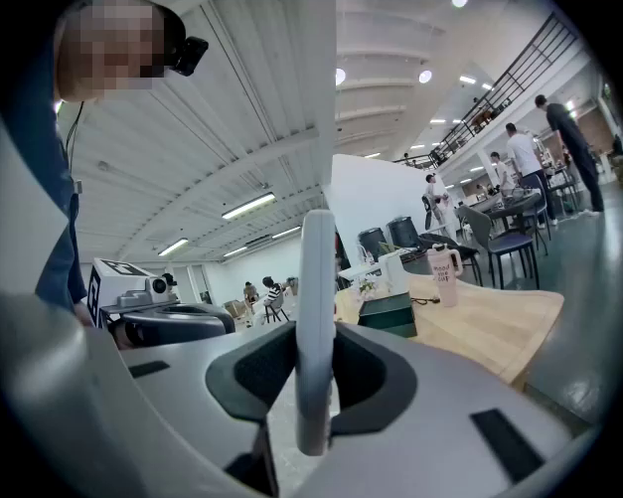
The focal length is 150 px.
### Give the depth of point (300, 119) relative to the camera.
A. 0.8 m
B. 1.2 m
C. 1.7 m
C.

### Estimate the camera's range to point (269, 208).
A. 8.2 m
B. 3.8 m
B.

### Looking at this photo, what's the depth of point (375, 179)?
A. 8.2 m
B. 3.8 m
B.

### Which of point (233, 121) or point (225, 152) is the shorter distance from the camera?
A. point (233, 121)
B. point (225, 152)
A.

### Check whether the distance from the camera to point (233, 244) is below 3 m.
A. No
B. Yes
A.

### Depth of point (238, 287) from the viewer?
A. 5.2 m
B. 1.7 m
C. 3.0 m
D. 1.0 m
A.

